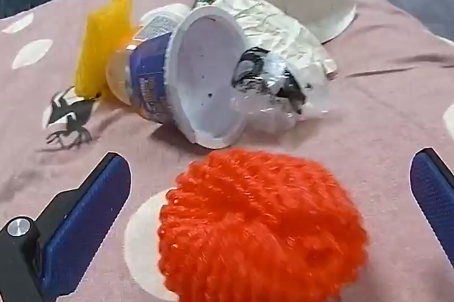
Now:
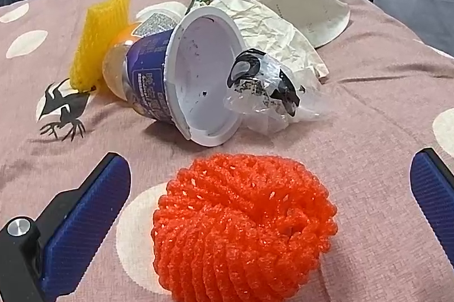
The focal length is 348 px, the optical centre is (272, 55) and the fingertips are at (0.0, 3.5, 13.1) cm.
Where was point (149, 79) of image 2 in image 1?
[151, 83]
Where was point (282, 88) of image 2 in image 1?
[287, 86]
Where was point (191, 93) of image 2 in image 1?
[197, 95]
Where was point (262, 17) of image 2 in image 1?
[266, 14]
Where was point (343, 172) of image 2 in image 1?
[354, 169]
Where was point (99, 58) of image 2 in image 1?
[102, 64]
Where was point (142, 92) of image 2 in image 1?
[145, 96]
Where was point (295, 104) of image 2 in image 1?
[302, 102]
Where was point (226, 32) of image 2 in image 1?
[229, 32]
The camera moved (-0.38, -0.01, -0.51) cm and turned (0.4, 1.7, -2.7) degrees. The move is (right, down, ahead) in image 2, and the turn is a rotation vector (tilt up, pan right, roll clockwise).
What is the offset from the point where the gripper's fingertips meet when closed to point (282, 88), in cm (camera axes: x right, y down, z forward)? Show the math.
Same point in image 1: (287, 86)
Lens distortion: small
Corrected for the turn = (287, 86) rotated by (-0.4, -1.7, 2.7) degrees = (275, 89)
Disparity in x = 275 − 282 = -7 px, too small to triangulate
Depth by eye ≈ 21.7 cm
Right of the camera = (x − centre x) × depth ÷ focal length = (282 − 272) × 21.7 ÷ 348 = 0.6 cm
Down from the camera = (y − centre y) × depth ÷ focal length = (88 − 55) × 21.7 ÷ 348 = 2.1 cm
From the fingertips = (right, down, depth) − fingertips = (0.6, 2.1, 21.7) − (0.0, 3.5, 13.1) = (0.6, -1.4, 8.6) cm
Between the fingers? no
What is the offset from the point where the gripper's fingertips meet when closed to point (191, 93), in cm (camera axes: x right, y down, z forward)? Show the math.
Same point in image 1: (197, 95)
Lens distortion: small
Corrected for the turn = (197, 95) rotated by (-0.4, -1.7, 2.7) degrees = (184, 94)
Disparity in x = 184 − 191 = -7 px, too small to triangulate
Depth by eye ≈ 21.5 cm
Right of the camera = (x − centre x) × depth ÷ focal length = (191 − 272) × 21.5 ÷ 348 = -5.0 cm
Down from the camera = (y − centre y) × depth ÷ focal length = (93 − 55) × 21.5 ÷ 348 = 2.3 cm
From the fingertips = (right, down, depth) − fingertips = (-5.0, 2.3, 21.5) − (0.0, 3.5, 13.1) = (-5.0, -1.2, 8.4) cm
Between the fingers? no
